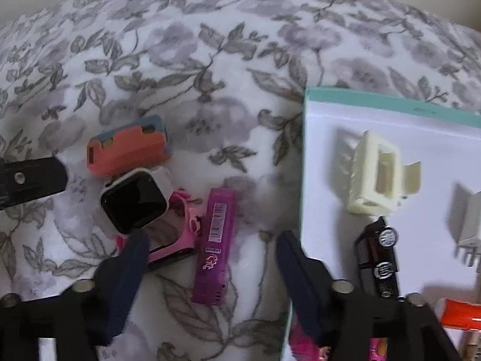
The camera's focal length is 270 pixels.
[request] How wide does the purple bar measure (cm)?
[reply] The purple bar is roughly 2 centimeters across.
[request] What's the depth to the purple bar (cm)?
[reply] The purple bar sits 17 centimeters from the camera.
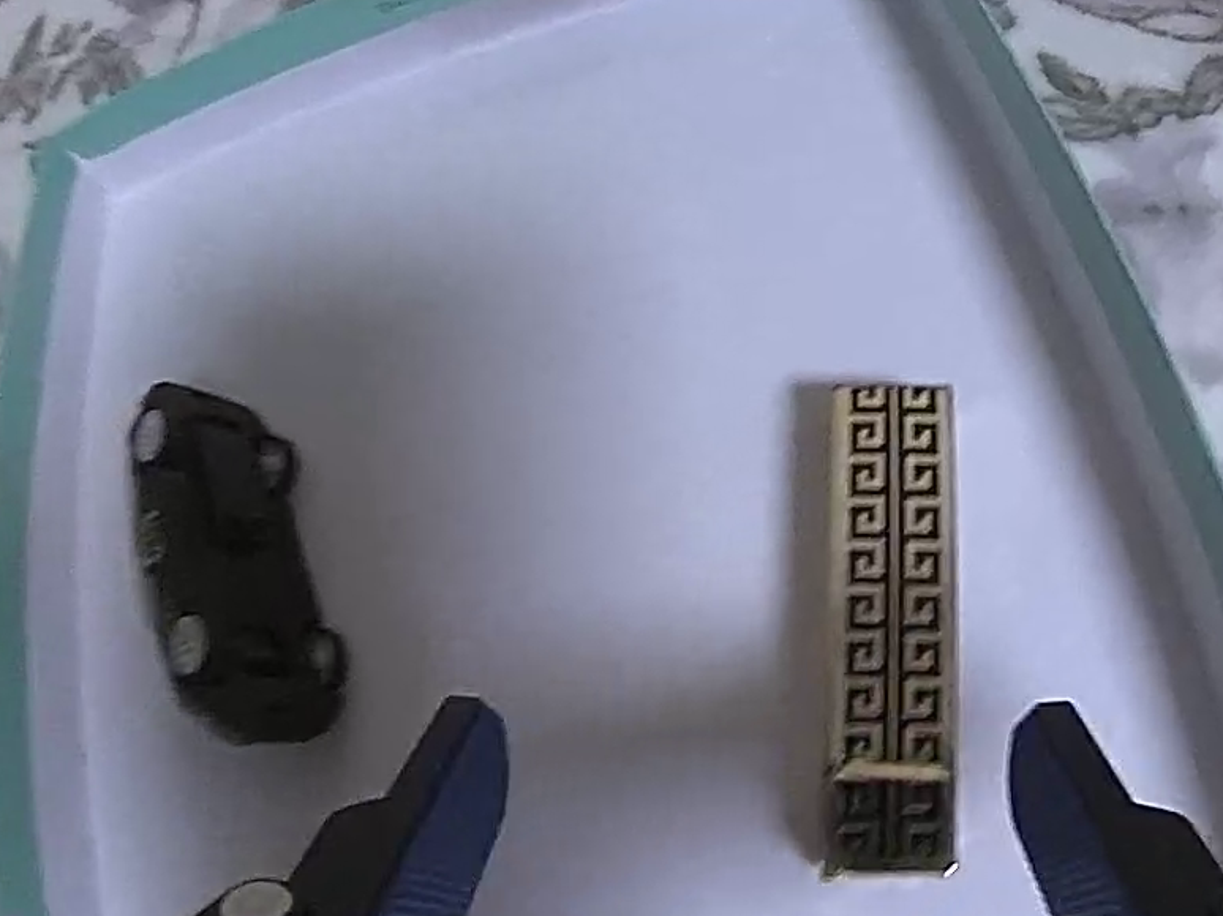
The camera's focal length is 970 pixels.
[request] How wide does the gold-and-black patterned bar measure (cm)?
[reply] The gold-and-black patterned bar is roughly 2 centimeters across.
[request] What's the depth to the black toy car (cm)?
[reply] The black toy car sits 16 centimeters from the camera.
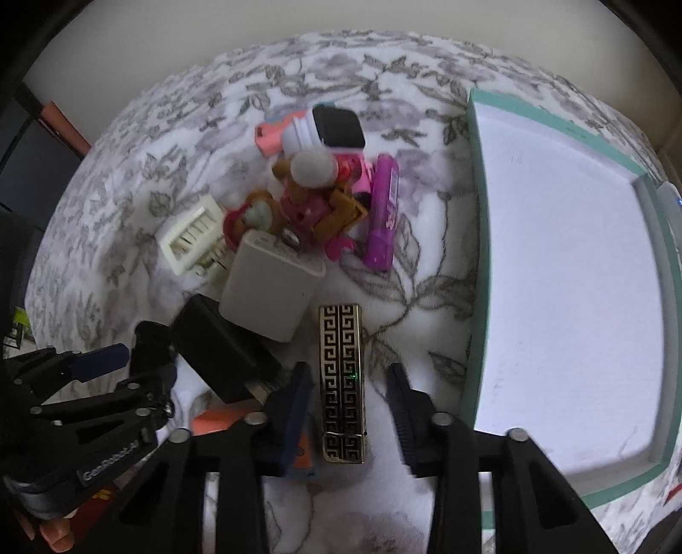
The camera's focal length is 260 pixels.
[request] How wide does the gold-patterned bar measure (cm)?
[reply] The gold-patterned bar is roughly 2 centimeters across.
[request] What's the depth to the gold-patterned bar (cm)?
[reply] The gold-patterned bar sits 12 centimeters from the camera.
